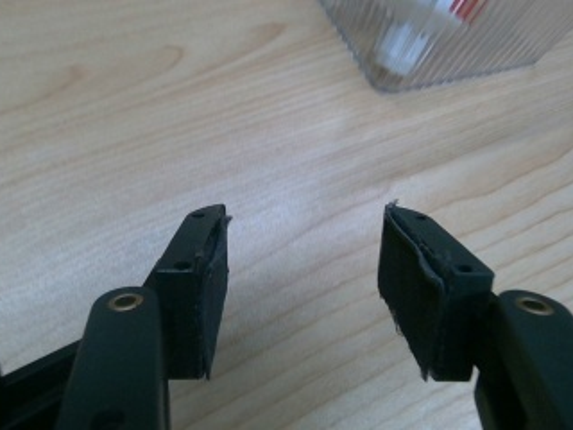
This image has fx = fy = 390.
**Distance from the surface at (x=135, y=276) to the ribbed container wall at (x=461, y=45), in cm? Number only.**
15.4

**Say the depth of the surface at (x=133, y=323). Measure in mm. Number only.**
62

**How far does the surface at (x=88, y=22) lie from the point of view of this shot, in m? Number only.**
0.162

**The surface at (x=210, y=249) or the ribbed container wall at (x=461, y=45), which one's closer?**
surface at (x=210, y=249)

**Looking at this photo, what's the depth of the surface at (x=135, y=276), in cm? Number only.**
12.0

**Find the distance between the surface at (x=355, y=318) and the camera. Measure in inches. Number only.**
5.1

